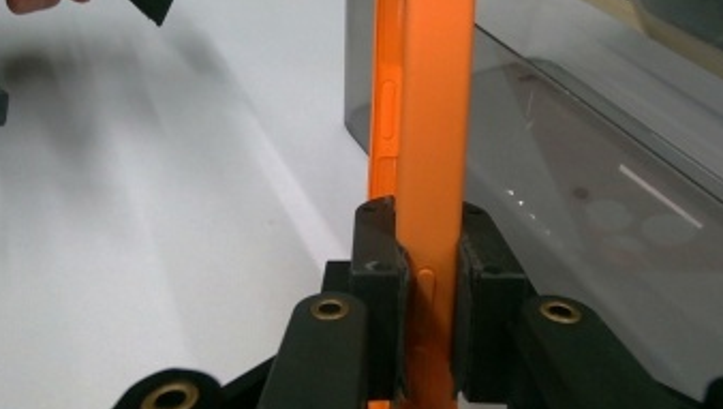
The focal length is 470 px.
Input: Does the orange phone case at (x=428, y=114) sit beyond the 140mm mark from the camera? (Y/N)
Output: N
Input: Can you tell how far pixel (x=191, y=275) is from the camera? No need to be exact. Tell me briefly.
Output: The camera is 191mm from pixel (x=191, y=275).
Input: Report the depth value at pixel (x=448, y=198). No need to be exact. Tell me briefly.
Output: 80mm from the camera.
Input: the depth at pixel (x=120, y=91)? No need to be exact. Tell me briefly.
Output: I'd estimate 271mm.
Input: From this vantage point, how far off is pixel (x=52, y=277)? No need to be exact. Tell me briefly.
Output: Roughly 187mm.
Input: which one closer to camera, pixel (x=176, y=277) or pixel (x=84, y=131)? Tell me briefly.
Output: Pixel (x=176, y=277) is in front.
